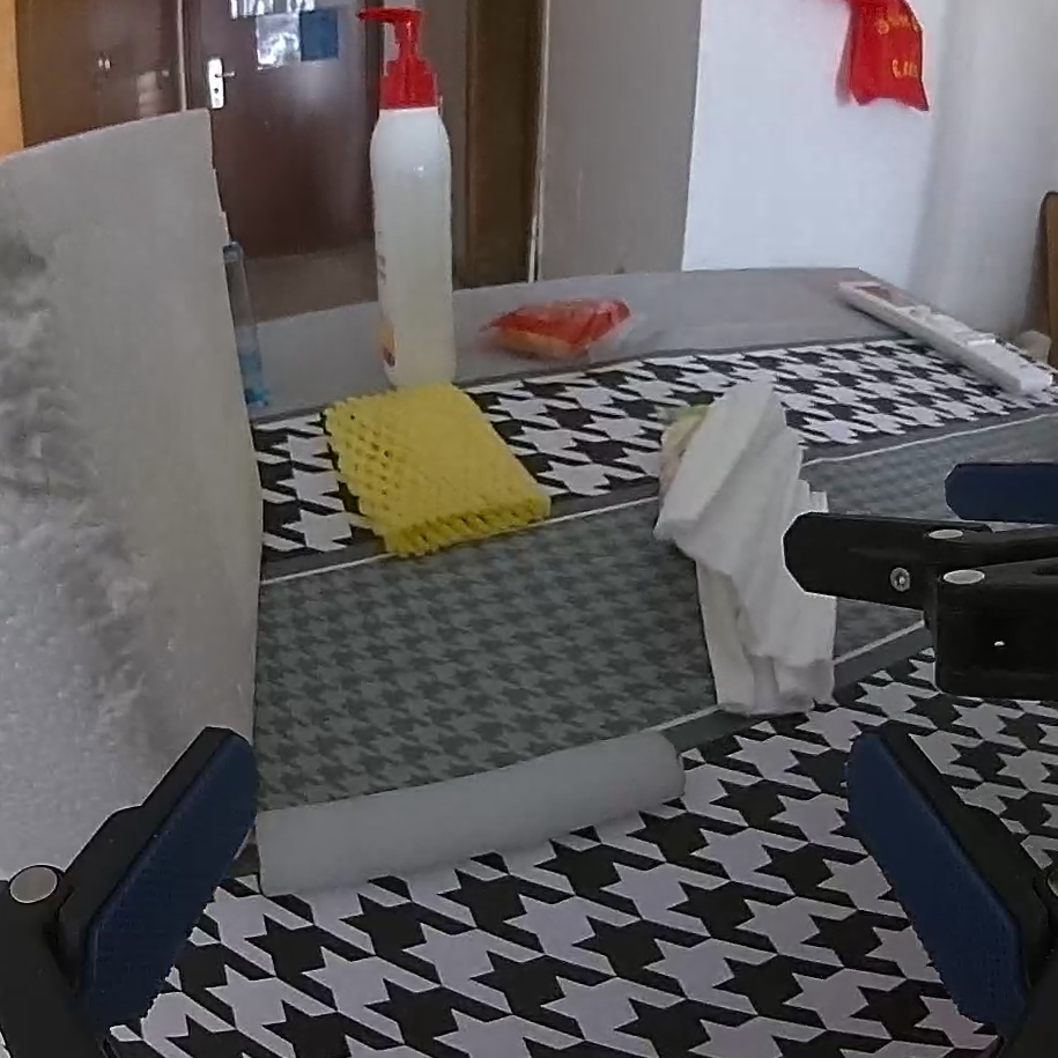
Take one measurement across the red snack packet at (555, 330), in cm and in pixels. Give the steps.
True size ~ 7.8 cm
Edges: (491, 337), (623, 324)
Size in pixels = sqrt((623 - 491)**2 + (337 - 324)**2) = 133 px
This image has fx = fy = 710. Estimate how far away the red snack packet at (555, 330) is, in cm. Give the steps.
Depth = focal length * true size / size in pixels = 710 * 7.8 / 133 = 41.6 cm
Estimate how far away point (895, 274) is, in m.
1.62
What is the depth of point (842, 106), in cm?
129.6
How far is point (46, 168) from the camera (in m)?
0.07
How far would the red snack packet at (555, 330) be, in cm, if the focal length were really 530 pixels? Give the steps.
Depth = focal length * true size / size in pixels = 530 * 7.8 / 133 = 31.1 cm
